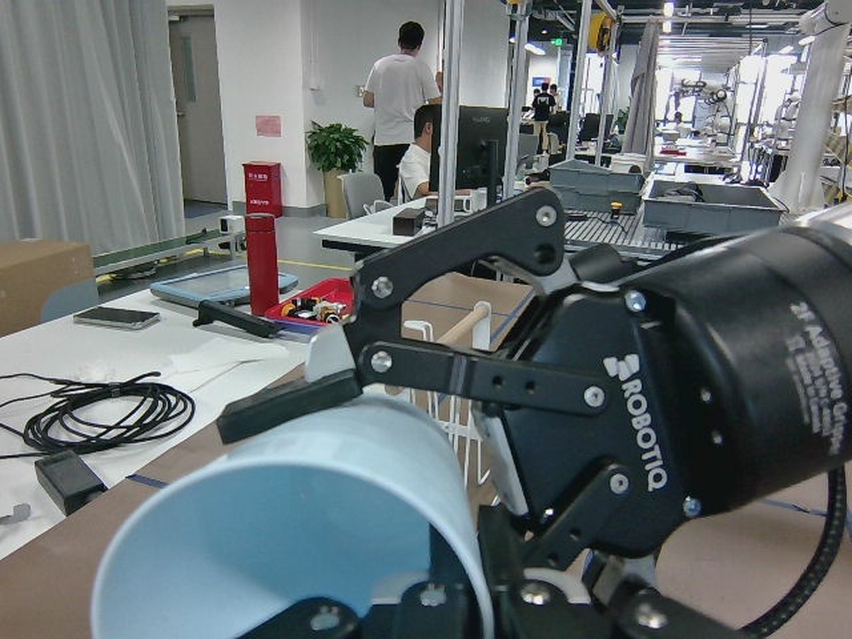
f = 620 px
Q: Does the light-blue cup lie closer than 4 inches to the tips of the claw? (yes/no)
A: Yes
